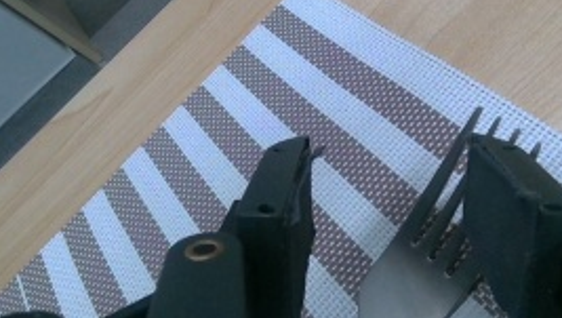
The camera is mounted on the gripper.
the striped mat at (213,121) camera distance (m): 0.177
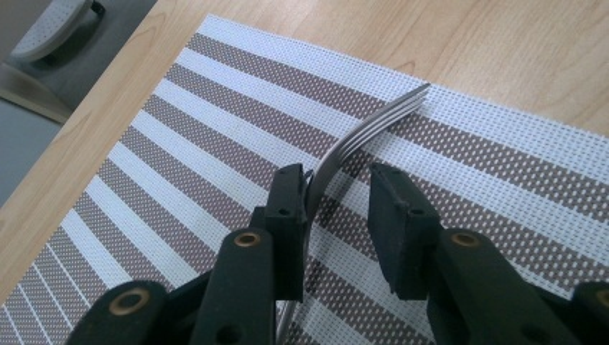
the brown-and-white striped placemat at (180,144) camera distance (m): 0.161
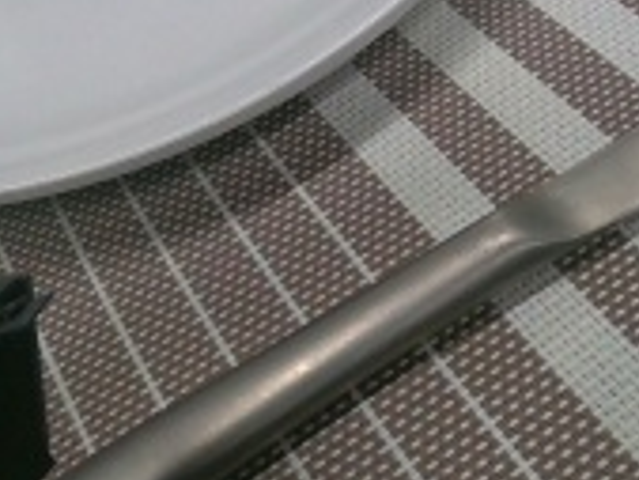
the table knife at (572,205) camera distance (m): 0.129
